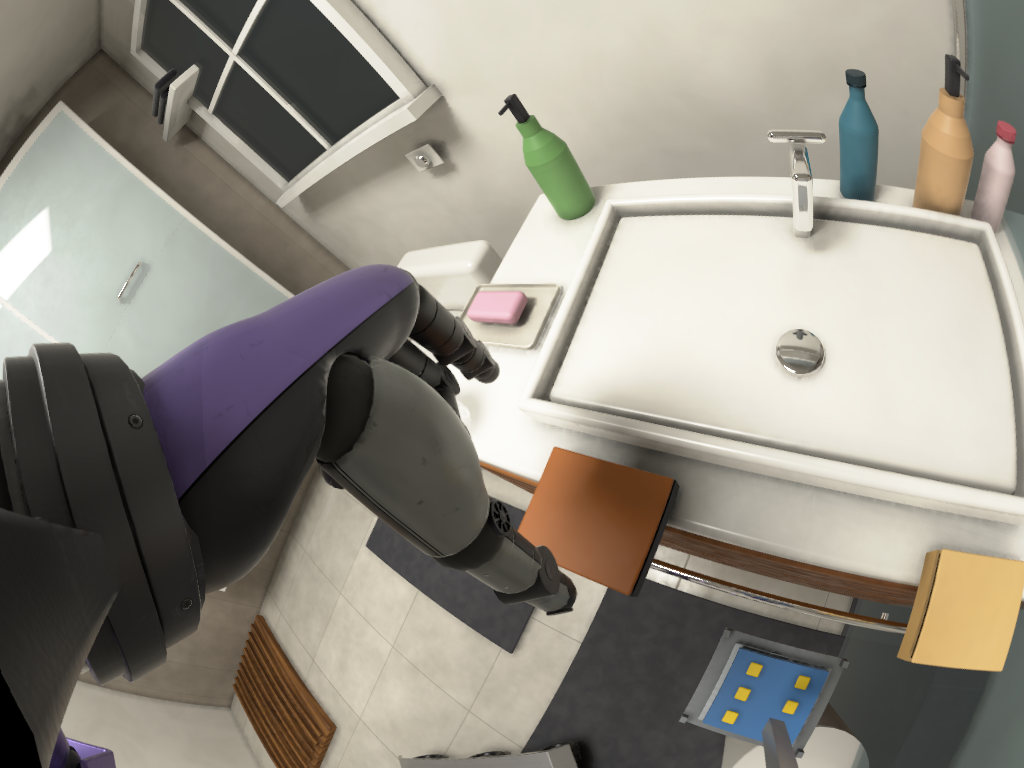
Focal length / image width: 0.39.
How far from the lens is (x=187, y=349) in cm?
8.6

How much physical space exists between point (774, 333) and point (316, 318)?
0.43 meters

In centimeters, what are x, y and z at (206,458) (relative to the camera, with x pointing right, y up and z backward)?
(-6.9, -1.7, -6.9)

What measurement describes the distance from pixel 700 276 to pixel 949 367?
0.33m

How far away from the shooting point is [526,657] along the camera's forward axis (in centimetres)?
108.1

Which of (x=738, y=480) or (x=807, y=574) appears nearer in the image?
(x=738, y=480)

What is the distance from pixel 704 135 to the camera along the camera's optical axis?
0.66 m

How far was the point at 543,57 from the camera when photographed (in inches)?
25.32

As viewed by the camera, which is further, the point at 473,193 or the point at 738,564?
the point at 473,193

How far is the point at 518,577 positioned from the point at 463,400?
1.406 feet

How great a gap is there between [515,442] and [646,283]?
0.886ft

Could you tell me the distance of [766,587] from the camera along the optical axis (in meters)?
0.83

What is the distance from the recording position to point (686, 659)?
835mm

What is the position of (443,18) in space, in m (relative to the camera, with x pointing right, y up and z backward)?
(-0.153, 0.816, -0.603)

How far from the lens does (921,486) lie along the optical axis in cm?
19.7

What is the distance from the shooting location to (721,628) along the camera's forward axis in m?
0.83

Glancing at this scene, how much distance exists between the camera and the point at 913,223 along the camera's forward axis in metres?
0.29

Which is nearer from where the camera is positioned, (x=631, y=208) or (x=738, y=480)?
(x=738, y=480)

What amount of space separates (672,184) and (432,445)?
0.66 m

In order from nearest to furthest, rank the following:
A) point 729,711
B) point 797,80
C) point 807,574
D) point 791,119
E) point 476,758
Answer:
1. point 729,711
2. point 807,574
3. point 797,80
4. point 791,119
5. point 476,758

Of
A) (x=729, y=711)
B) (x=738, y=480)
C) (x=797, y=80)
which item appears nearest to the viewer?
(x=729, y=711)

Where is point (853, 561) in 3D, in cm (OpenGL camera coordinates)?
(31.2, -16.2, -23.8)

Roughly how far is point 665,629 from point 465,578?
734 millimetres
